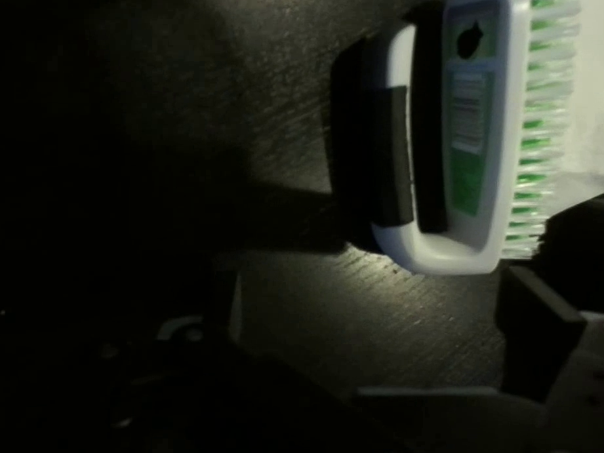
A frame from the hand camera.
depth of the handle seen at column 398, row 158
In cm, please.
The handle seen at column 398, row 158 sits about 15.7 centimetres away.

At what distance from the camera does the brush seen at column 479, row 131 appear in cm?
16.4 centimetres from the camera.

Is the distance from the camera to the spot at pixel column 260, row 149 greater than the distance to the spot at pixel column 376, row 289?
No.

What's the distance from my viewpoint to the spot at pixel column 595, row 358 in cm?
That's 10.5 centimetres.

